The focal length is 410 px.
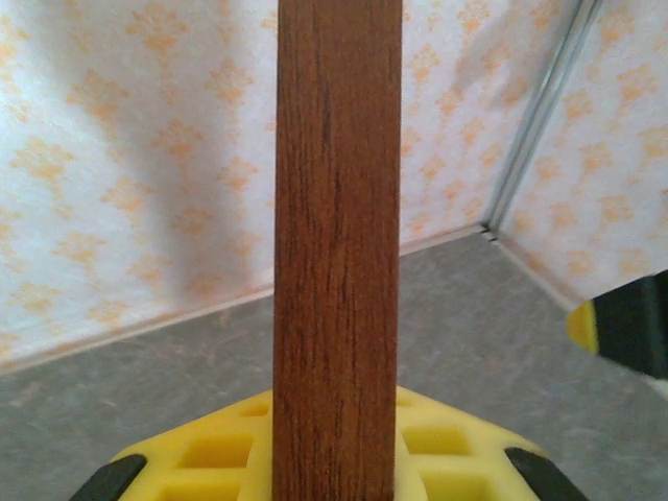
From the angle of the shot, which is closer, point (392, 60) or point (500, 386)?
point (392, 60)

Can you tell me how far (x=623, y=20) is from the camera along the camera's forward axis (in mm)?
606

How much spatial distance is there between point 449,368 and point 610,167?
43.4cm

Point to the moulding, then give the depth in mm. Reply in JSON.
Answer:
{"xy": [336, 229], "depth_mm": 54}

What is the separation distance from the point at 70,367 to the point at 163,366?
0.13 meters

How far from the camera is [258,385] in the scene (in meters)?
0.57

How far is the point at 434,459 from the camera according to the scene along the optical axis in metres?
0.06

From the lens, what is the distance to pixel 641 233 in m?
0.66

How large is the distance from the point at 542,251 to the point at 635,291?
2.165 feet

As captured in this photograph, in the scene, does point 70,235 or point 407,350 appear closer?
point 70,235

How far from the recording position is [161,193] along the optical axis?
0.53 m

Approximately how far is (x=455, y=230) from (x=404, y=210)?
0.576ft

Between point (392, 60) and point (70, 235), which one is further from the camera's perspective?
point (70, 235)

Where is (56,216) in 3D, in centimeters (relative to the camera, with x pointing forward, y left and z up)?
(48.3, 32.3, 4.2)

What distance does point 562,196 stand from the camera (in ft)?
2.53

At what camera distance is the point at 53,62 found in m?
0.39

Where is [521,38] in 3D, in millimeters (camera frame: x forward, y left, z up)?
(642, -304, 337)

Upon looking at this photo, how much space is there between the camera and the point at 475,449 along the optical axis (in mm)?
62
